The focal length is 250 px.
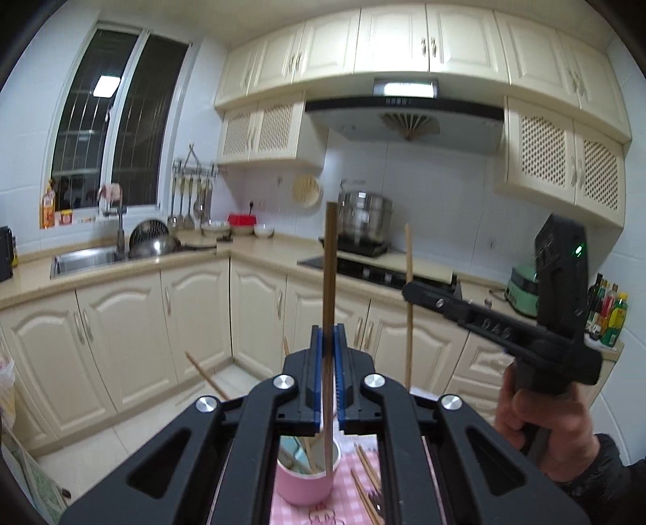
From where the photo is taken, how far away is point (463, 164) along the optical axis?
3.771 feet

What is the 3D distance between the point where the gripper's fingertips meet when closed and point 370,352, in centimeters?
92.9

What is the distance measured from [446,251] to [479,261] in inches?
8.10

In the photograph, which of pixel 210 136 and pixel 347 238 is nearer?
pixel 347 238

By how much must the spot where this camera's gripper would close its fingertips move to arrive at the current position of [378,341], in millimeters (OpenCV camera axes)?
(213, 252, 833)

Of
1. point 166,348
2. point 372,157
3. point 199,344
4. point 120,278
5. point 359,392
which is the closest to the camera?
point 359,392

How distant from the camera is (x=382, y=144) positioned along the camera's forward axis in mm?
1357

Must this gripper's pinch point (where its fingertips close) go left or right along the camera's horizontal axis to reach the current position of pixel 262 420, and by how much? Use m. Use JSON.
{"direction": "left", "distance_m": 0.018}

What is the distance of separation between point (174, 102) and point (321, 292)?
164.1 centimetres

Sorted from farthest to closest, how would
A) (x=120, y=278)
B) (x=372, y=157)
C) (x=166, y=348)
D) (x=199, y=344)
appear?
(x=372, y=157)
(x=199, y=344)
(x=166, y=348)
(x=120, y=278)

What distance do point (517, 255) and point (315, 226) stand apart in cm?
130.3

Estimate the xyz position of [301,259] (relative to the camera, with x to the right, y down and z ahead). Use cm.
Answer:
(-12.2, -5.7, 127.5)

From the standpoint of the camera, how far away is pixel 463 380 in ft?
2.65

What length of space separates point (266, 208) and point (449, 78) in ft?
5.08

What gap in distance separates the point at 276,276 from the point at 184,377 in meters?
0.81

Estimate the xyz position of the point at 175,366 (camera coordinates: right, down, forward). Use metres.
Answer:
(-0.806, 0.518, 1.091)

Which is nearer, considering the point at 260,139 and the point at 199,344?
the point at 199,344

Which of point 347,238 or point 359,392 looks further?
point 347,238

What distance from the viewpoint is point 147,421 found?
2.799 feet

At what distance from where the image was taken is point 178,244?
1.13m

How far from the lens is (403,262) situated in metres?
1.13

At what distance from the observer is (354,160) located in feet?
4.80

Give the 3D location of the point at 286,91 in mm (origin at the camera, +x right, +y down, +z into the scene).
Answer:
(-234, -1073, 1199)

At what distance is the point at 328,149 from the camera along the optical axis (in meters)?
1.53

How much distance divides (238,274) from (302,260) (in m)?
0.36

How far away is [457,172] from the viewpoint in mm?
1177

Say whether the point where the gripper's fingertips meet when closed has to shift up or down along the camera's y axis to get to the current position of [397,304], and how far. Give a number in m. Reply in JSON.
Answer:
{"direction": "down", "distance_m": 0.092}
